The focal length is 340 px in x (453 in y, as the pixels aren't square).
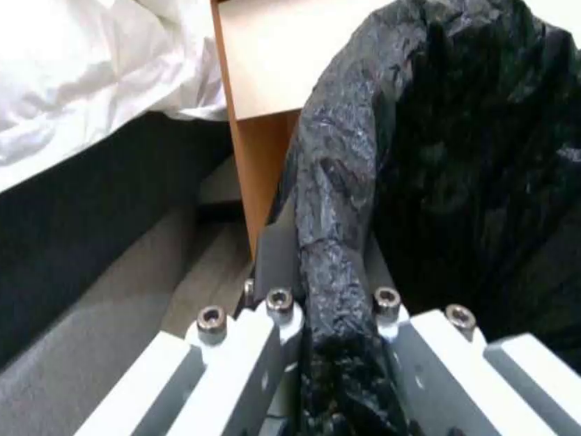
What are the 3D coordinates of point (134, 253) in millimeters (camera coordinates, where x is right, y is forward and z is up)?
(-264, 569, -46)

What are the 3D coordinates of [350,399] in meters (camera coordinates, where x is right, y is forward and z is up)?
(0.015, 0.083, -0.033)

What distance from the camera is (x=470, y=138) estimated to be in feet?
0.595

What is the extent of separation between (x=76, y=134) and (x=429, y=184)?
341 mm

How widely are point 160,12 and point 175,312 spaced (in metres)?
0.465

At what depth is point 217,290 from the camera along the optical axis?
759 mm

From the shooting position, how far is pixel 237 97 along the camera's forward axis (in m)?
0.590

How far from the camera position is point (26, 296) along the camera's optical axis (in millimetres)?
335

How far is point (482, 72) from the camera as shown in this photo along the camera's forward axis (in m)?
0.163

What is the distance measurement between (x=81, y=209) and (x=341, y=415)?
0.411m

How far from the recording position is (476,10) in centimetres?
15.4

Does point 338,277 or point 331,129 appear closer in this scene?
point 338,277

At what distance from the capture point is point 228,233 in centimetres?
97.2

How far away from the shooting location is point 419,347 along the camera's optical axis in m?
0.081

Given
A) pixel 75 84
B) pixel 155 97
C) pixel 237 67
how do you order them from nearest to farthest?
pixel 75 84 < pixel 155 97 < pixel 237 67

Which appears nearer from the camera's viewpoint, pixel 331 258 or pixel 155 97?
pixel 331 258

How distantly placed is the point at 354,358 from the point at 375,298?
0.017m
